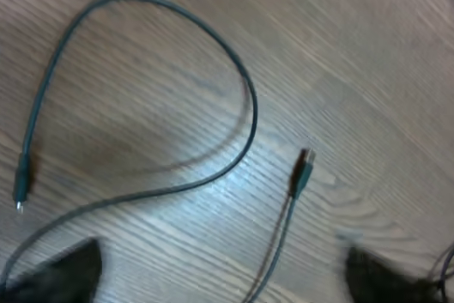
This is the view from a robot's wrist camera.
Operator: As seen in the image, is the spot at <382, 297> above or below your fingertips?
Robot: In the image, the spot at <382, 297> is below the fingertips.
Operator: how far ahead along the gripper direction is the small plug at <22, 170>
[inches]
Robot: The approach-axis offset between the TCP and the small plug at <22, 170> is 4.1 in.
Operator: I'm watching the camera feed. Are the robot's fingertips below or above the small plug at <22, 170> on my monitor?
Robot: In the image, the robot's fingertips are below the small plug at <22, 170>.
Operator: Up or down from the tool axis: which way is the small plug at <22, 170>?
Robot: To aim directly at the small plug at <22, 170>, the end effector must shift, in its own frame, down.
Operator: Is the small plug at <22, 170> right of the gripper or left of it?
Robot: To line up with the small plug at <22, 170>, the gripper must shift left.
